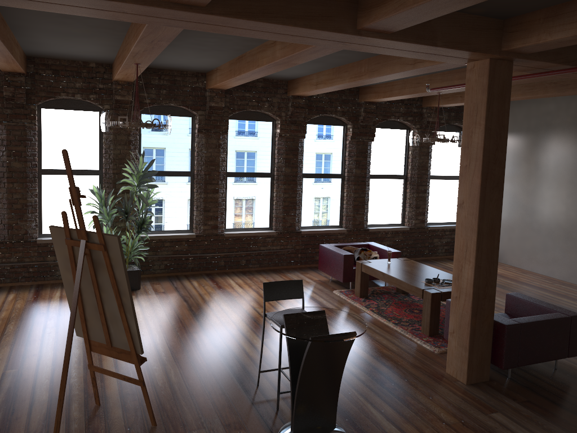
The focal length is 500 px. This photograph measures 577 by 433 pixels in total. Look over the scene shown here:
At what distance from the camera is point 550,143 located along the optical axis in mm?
9297

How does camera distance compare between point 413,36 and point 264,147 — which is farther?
point 264,147

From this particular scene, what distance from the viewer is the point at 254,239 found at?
8.93 m

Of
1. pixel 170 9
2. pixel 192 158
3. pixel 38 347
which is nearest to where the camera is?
pixel 170 9

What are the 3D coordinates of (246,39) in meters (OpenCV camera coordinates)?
(-0.47, -1.71, 5.57)

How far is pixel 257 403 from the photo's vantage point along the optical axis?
431 centimetres

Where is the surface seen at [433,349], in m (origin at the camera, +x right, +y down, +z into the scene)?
(1.63, 1.75, 5.60)

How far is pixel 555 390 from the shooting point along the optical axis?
15.6 ft

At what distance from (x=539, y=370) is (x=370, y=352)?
5.71 ft

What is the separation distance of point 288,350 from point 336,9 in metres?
2.59

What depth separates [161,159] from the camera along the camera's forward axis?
835 cm

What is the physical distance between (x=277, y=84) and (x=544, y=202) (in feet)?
18.0

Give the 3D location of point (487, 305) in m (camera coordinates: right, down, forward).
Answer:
(1.91, 1.08, 4.79)

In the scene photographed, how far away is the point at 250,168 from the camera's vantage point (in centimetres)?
897

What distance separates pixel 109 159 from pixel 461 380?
233 inches

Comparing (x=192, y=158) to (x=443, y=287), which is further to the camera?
(x=192, y=158)

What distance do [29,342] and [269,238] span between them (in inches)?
175

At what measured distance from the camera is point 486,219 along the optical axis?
4682mm

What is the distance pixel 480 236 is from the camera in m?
4.67

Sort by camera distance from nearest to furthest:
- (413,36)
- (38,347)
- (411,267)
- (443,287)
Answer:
1. (413,36)
2. (38,347)
3. (443,287)
4. (411,267)

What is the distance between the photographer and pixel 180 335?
18.9 feet

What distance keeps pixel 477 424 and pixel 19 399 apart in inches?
151

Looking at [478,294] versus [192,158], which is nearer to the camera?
[478,294]
